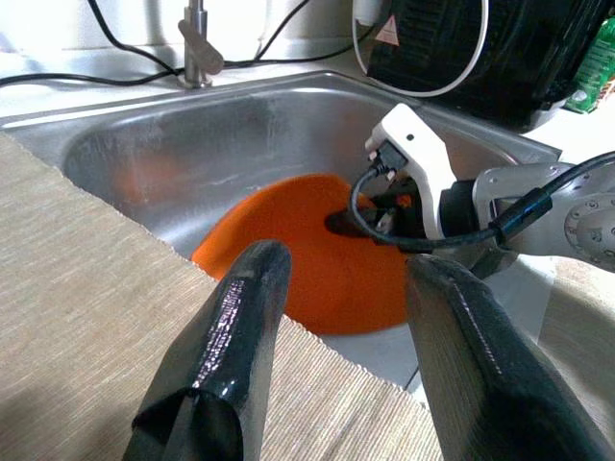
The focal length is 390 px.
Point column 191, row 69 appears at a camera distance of 18.0in.
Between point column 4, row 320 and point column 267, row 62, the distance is 21.5in.
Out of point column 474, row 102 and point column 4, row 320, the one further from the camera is point column 474, row 102.
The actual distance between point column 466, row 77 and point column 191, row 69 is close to 14.9in.
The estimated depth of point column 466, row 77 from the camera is 21.8in.
